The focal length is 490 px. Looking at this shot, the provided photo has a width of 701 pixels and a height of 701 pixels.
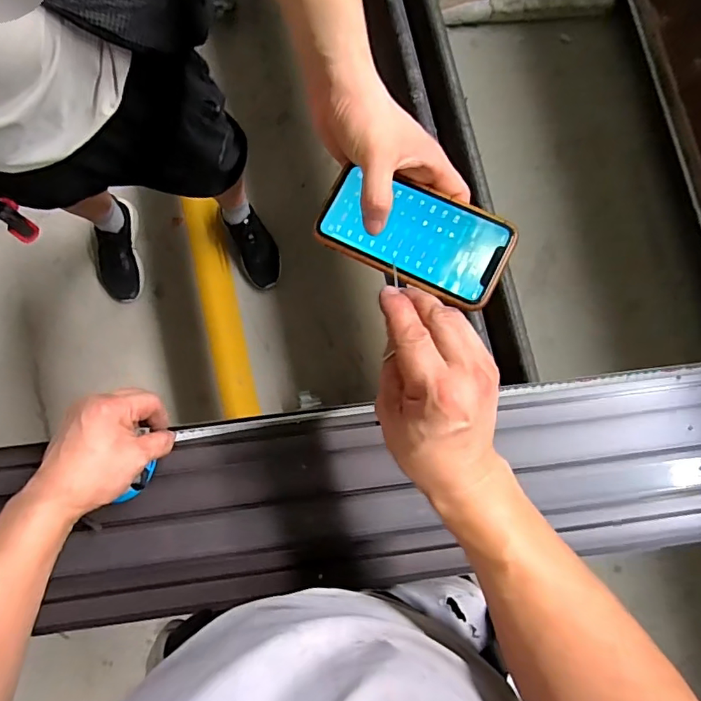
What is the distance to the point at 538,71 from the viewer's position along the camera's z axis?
167.2 centimetres

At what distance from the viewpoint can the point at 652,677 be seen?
0.300m

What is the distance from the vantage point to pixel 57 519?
15.47 inches

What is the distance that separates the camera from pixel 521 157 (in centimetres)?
167.6

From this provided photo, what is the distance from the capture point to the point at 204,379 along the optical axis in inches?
55.54

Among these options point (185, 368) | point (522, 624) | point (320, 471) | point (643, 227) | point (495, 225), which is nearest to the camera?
point (522, 624)

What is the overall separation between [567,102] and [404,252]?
1.640m

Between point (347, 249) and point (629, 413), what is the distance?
403 mm

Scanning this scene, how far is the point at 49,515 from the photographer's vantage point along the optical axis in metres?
0.389

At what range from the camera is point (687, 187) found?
4.868 feet

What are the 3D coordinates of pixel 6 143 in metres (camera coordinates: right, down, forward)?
(-0.344, -0.208, 0.494)

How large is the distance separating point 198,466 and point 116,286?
1.040 meters

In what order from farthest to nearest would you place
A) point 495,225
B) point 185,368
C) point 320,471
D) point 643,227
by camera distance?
point 643,227, point 185,368, point 320,471, point 495,225

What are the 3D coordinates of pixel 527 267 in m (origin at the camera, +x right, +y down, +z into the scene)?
(0.548, -0.258, 1.530)

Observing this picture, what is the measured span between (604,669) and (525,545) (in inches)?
3.16

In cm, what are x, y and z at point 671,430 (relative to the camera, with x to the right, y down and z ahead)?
(36.9, 9.2, 56.9)

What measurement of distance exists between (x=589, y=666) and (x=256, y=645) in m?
0.212

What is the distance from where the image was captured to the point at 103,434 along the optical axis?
426mm

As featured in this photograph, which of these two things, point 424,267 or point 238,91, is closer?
point 424,267

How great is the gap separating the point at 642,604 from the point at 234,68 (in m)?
1.910

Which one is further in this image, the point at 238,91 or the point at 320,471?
the point at 238,91

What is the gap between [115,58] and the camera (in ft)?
1.583

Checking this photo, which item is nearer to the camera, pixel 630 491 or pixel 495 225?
pixel 495 225
